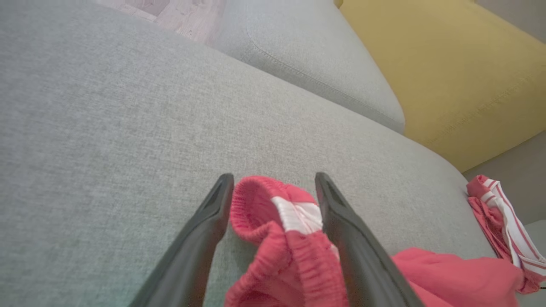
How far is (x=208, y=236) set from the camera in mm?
73

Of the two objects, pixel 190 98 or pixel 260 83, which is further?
pixel 260 83

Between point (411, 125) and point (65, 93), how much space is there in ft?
2.606

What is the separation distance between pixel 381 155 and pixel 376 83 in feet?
1.379

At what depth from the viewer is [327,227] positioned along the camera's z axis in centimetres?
8.6

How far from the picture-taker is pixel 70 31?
6.27 inches

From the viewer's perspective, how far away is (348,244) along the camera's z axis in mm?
71

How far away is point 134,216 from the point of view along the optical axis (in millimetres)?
109

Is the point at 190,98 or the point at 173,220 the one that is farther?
the point at 190,98

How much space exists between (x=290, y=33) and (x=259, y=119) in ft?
1.294

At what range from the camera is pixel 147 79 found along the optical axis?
167 millimetres

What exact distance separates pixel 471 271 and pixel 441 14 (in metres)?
0.899

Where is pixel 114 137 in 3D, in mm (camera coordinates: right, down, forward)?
(-99, -16, 127)

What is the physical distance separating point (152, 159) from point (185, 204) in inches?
1.44

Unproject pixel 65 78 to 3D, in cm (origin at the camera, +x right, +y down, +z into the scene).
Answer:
(-14.0, -5.8, 13.4)

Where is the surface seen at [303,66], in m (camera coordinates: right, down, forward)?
(0.070, -0.218, 0.464)

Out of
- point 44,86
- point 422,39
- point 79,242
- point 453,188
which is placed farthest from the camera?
point 422,39

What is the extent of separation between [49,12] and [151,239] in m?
0.218

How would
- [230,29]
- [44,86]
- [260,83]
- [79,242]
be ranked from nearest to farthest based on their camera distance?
[79,242], [44,86], [260,83], [230,29]

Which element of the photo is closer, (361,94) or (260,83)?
(260,83)

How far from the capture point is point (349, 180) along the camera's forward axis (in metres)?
0.218

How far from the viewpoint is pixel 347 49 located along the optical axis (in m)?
0.641

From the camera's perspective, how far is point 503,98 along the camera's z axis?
50.0 cm
